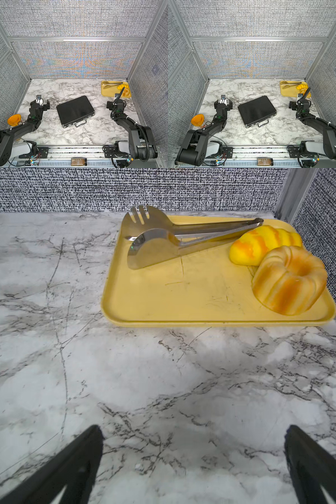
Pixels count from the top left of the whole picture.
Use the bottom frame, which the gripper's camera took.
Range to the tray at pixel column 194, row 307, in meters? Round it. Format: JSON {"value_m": 0.25}
